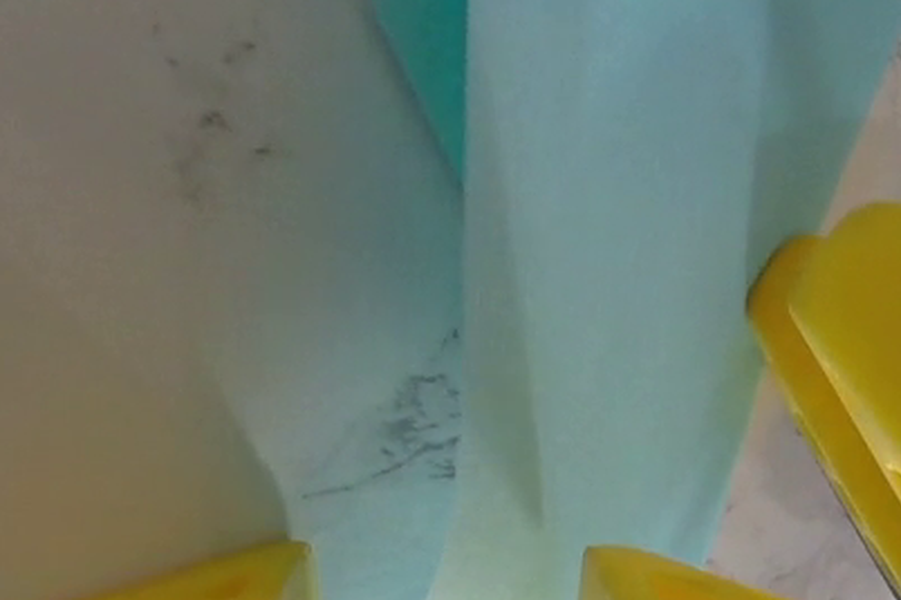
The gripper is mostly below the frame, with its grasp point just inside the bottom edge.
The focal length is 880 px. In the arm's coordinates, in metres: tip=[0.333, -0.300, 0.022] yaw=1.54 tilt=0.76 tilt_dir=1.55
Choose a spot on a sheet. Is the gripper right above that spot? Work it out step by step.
Sheet: at (669, 119)
Going straight down, the gripper lands at: (398, 547)
Gap right in the image ≈ 0.042 m
Gap up in the image ≈ 0.042 m
Image right, in the arm's axes = (cos(yaw), sin(yaw)) = (cos(1.54), sin(1.54)) = (0.031, 1.000)
Image up, in the arm's axes = (-sin(yaw), cos(yaw)) = (-1.000, 0.031)
Move = gap right · image right + gap up · image up = 0.042 · (0.031, 1.000) + 0.042 · (-1.000, 0.031) = (-0.041, 0.043) m
Target = tip + move = (0.333, -0.300) + (-0.041, 0.043) = (0.292, -0.257) m
Length of the move = √((-0.041)² + 0.043²) = 0.059 m
Lined up (within 0.02 m)? 0.059 ≥ 0.02, so no
